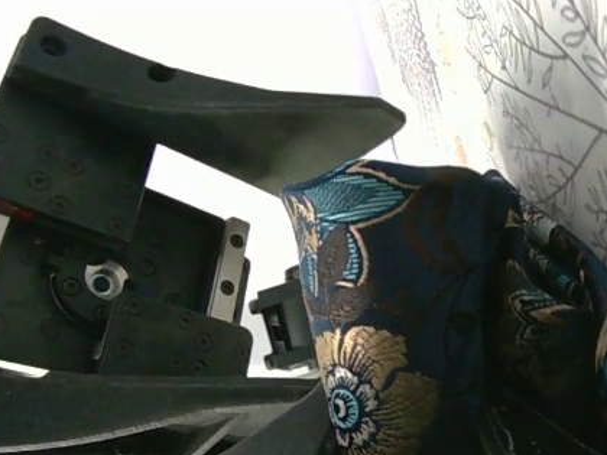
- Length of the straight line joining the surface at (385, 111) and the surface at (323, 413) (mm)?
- about 119 millimeters
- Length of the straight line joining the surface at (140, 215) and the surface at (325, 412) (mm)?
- about 163 millimeters
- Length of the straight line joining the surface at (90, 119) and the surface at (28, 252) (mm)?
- about 48 millimeters
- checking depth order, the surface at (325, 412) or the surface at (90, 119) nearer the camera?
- the surface at (325, 412)
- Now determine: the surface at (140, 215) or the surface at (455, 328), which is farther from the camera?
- the surface at (140, 215)
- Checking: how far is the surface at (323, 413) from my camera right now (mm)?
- about 101 millimeters
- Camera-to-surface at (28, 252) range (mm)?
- about 219 millimeters
